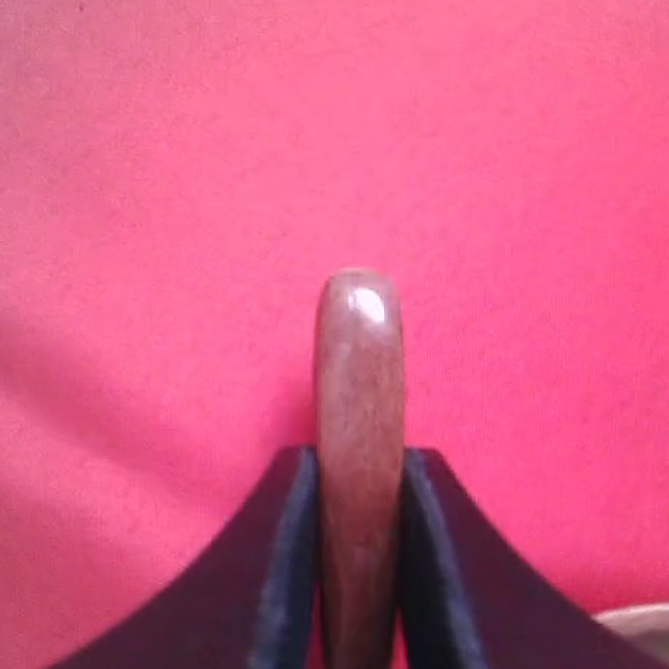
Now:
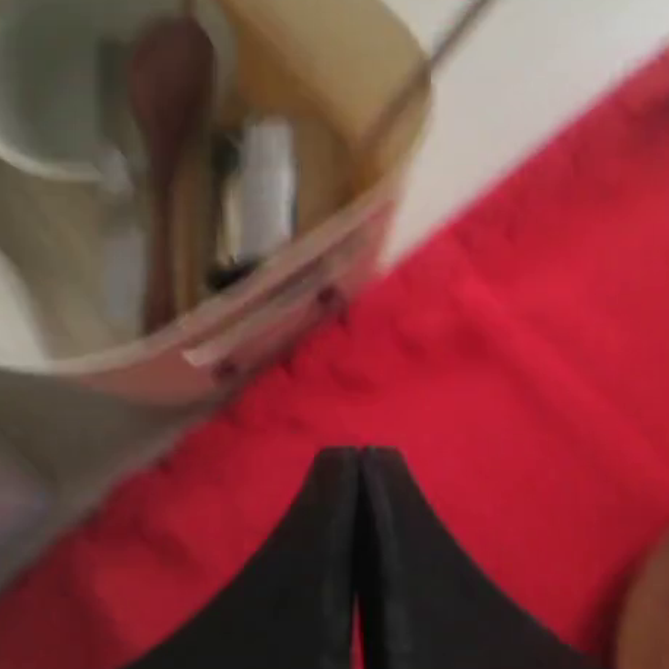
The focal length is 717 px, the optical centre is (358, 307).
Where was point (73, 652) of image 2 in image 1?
out of view
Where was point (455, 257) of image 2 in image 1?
out of view
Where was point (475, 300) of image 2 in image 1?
out of view
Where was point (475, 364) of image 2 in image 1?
out of view
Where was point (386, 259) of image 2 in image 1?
out of view
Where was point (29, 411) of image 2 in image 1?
out of view
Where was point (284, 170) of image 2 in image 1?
out of view
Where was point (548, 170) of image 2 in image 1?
out of view
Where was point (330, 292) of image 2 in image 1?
out of view
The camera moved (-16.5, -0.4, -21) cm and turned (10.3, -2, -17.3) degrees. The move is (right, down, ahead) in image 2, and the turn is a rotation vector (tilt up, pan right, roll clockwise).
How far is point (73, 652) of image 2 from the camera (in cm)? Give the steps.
Match in image 1: out of view, so can't triangulate
Depth by eye ≈ 29.8 cm
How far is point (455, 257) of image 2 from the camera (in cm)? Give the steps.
Match in image 1: out of view, so can't triangulate
Depth by eye ≈ 35.0 cm
